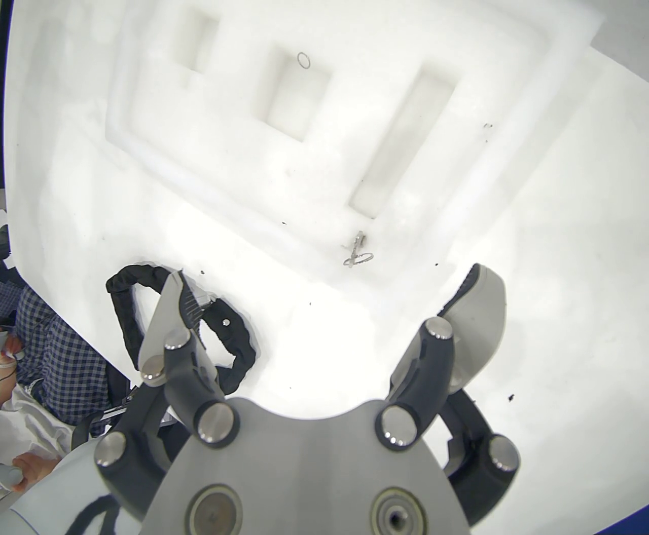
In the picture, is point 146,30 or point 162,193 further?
point 162,193

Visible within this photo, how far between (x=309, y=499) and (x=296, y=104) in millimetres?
198

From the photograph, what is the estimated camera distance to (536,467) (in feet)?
0.683

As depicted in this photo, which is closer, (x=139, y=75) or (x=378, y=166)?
(x=378, y=166)

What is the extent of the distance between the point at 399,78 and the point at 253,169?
11.5 centimetres

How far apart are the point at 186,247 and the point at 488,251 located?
297 mm

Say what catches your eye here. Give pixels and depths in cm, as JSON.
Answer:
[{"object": "white foam tray", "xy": [213, 167], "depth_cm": 19.2}, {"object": "small metal key", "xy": [355, 255], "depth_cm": 17.2}]

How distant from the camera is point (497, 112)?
126 millimetres

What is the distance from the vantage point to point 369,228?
168 millimetres

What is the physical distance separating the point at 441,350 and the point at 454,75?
0.151m

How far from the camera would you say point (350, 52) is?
0.144 metres

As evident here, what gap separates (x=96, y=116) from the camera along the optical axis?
0.884ft

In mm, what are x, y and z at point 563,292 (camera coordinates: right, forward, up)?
(185, 167, -26)

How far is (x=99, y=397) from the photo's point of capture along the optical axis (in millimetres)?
711

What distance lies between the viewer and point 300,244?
7.28 inches

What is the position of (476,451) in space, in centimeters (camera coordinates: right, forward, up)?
(4.7, 6.6, -5.7)

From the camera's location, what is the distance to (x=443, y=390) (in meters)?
0.065
